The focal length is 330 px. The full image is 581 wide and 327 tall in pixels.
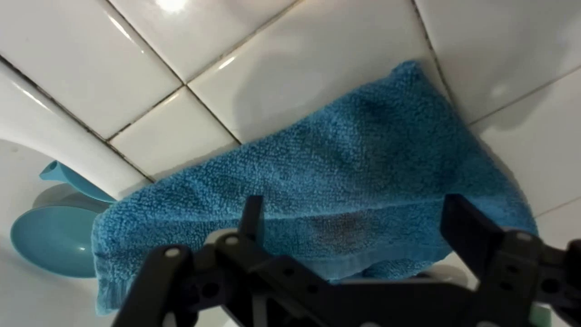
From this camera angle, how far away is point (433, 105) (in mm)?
166

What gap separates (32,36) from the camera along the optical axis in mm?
145

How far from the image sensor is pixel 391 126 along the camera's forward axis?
0.564 feet

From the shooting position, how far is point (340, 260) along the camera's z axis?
214 millimetres

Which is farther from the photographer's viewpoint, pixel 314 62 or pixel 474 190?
pixel 474 190

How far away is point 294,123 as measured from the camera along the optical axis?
17.9cm

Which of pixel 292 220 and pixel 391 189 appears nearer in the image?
pixel 391 189

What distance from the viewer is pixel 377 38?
15.7 centimetres

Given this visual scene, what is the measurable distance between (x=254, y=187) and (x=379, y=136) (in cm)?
7.1

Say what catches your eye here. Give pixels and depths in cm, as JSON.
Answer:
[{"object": "blue terry towel", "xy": [317, 172], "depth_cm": 17.5}]

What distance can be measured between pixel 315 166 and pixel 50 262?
0.468 m

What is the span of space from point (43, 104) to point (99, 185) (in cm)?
5.4

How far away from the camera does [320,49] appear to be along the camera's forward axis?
158 mm

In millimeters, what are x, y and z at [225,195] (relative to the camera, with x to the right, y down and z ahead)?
(-37, 16, 182)

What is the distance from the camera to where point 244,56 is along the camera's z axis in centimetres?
15.7

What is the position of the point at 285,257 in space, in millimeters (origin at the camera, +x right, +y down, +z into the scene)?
(-2, 27, 99)

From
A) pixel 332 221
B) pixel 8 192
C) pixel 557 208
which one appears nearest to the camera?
pixel 332 221

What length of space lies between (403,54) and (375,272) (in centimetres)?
15.2
